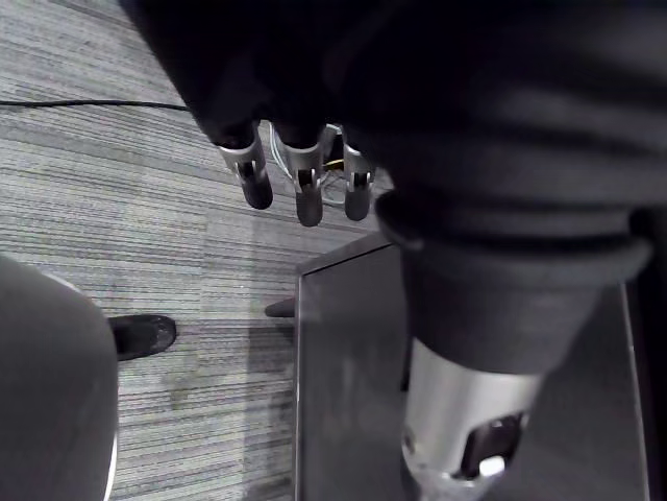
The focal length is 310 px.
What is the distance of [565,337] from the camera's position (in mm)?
81

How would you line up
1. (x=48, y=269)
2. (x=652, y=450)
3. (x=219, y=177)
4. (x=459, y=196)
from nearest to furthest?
(x=459, y=196) < (x=652, y=450) < (x=48, y=269) < (x=219, y=177)

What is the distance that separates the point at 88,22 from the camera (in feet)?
1.772

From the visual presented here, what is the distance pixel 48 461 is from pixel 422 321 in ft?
0.573

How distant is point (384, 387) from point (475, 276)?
260 mm

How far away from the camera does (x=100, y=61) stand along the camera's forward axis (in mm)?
542

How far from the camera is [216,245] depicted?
0.600 metres

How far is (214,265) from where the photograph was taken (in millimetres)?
594

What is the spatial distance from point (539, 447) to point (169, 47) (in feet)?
0.794

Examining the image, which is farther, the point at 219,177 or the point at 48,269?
the point at 219,177

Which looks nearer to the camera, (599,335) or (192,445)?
(599,335)

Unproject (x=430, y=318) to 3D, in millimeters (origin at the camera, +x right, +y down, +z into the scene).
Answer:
(23, 14, 81)

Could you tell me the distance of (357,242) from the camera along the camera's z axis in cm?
35.8

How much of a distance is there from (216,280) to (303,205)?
1.523 ft

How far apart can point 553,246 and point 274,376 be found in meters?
0.631

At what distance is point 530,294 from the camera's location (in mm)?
68

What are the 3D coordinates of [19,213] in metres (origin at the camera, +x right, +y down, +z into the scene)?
(-0.479, -0.073, 0.469)

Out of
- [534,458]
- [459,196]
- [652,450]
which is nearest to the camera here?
[459,196]

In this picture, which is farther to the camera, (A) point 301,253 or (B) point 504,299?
(A) point 301,253

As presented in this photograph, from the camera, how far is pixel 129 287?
0.524 meters

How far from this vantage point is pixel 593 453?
0.517 ft

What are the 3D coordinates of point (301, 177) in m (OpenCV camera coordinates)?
(-0.022, -0.046, 0.171)

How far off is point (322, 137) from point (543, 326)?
113 millimetres
